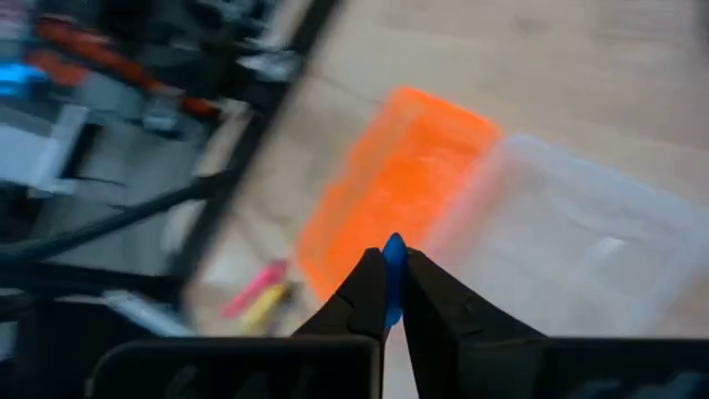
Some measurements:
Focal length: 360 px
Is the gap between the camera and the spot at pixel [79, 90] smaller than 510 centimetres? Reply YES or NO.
YES

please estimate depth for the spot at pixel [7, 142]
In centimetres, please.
It's about 351.5 centimetres away.

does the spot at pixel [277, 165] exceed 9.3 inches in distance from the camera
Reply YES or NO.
YES

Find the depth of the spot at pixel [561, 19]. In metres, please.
Depth: 0.288 metres.

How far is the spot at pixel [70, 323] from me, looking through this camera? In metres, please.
Depth: 0.610 metres.

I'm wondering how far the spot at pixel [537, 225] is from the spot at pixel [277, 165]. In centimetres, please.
Around 35.6 centimetres, point to point.

